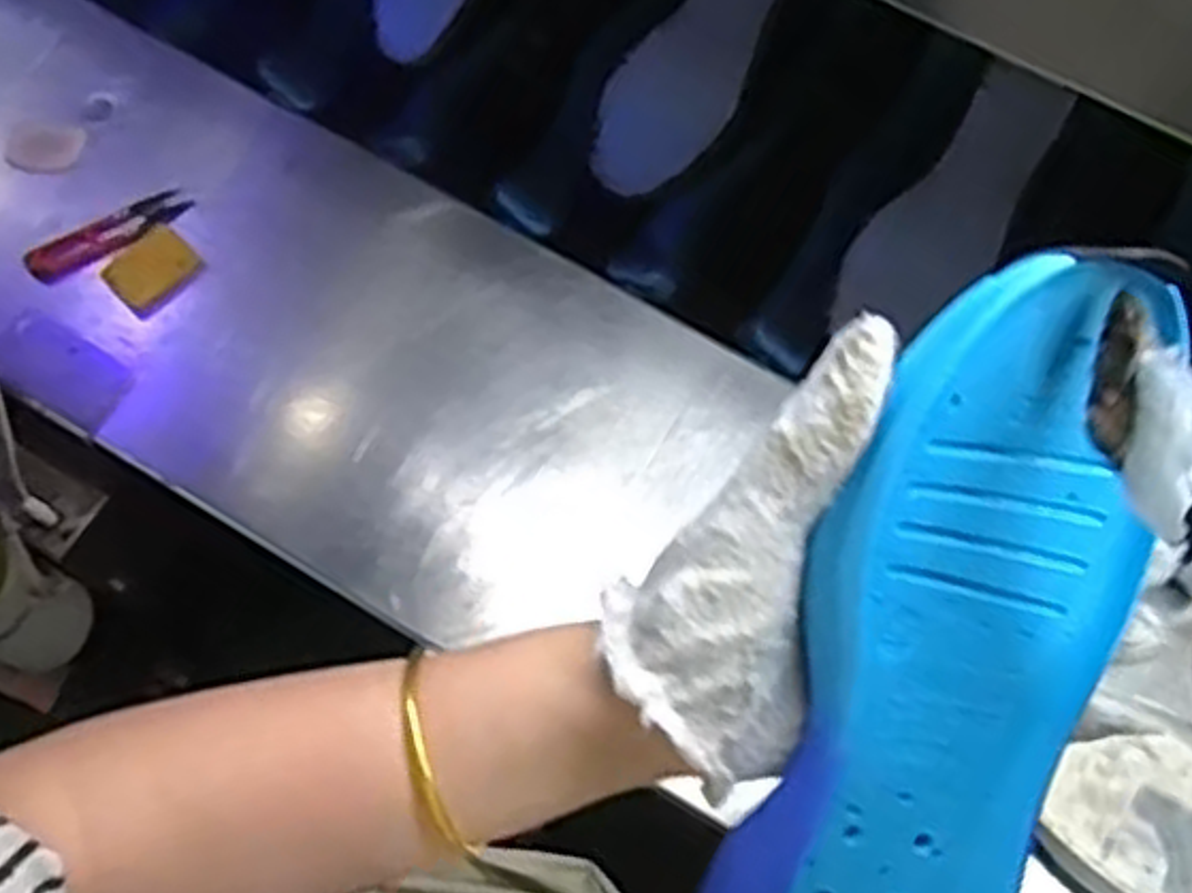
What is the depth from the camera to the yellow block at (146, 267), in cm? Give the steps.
Opposite edges: (116, 298), (186, 238)
Actual span across the line of sight ≈ 5.6 cm
Span in the image = √((186 − 116)² + (298 − 238)²) = 92 px
Focal length ≈ 1310 px
Depth = focal length × actual span / span in the image = 1310 × 5.6 / 92 = 79.7 cm
